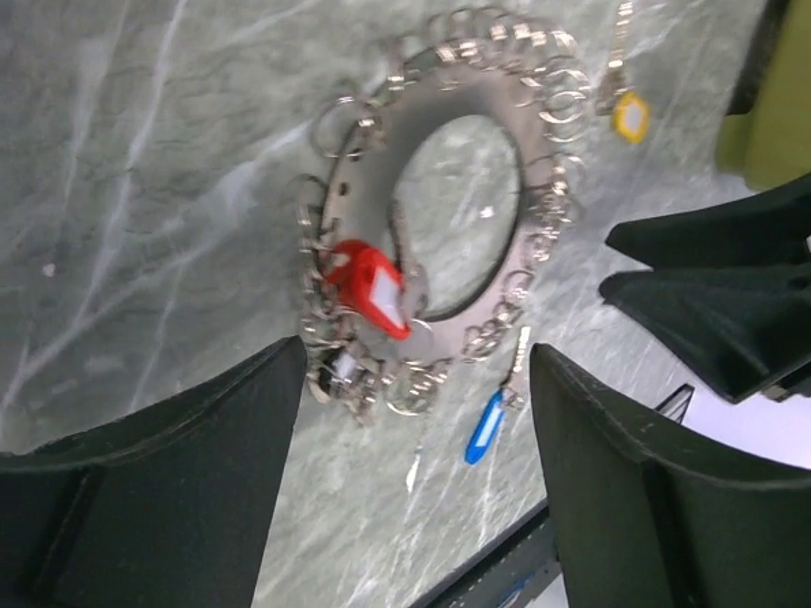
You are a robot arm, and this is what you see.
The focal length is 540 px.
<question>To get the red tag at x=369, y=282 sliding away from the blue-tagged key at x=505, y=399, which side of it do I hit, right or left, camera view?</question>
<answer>right</answer>
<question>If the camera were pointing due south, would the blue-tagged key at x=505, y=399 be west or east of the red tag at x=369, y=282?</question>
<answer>west</answer>
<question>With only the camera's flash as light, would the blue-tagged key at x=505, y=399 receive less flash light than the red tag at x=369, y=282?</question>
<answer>yes</answer>
